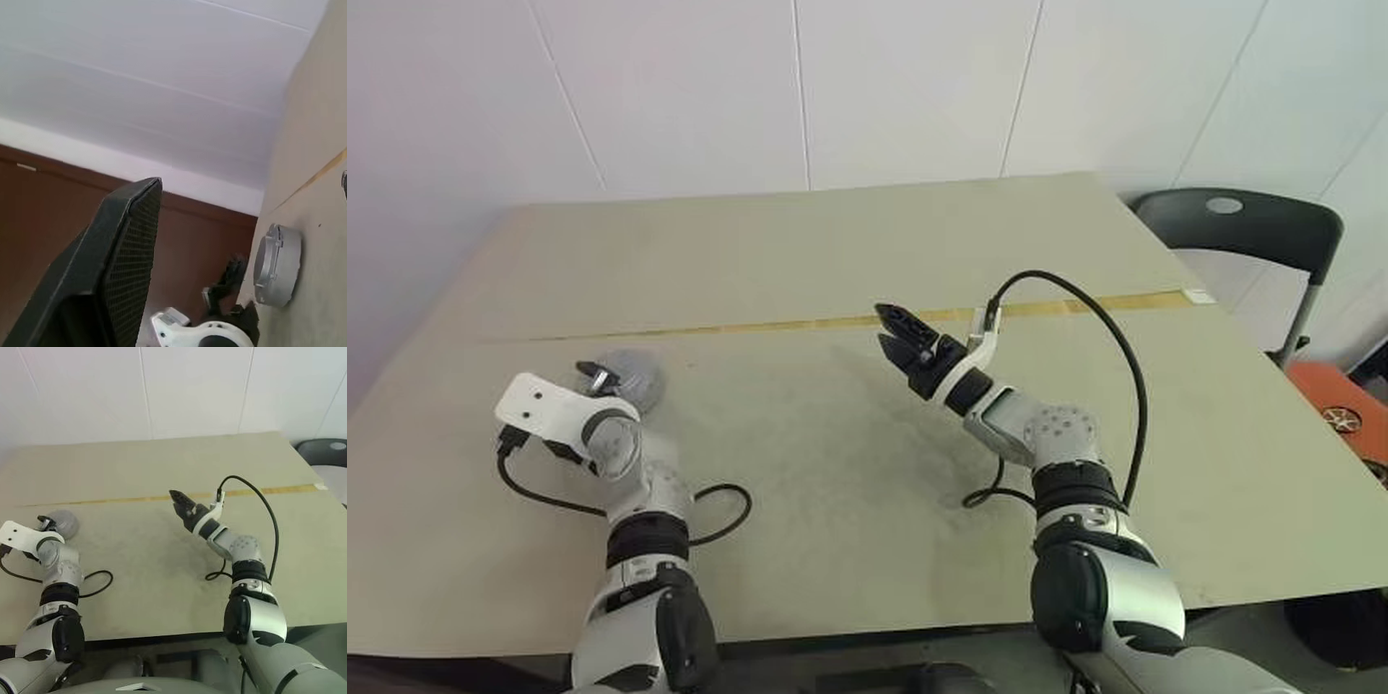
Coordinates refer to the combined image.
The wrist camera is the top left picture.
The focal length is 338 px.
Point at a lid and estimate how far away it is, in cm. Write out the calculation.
Pixel: (279, 264)
Endpoints: (269, 306), (285, 226)
Size in the image = √((285 - 269)² + (306 - 226)²) = 82 px
True size ≈ 8.1 cm
Distance from the camera = focal length · true size / size in the image = 338 · 8.1 / 82 = 33.4 cm
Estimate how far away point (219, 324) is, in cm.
33.4
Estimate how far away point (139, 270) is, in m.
0.077
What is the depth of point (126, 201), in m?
0.076
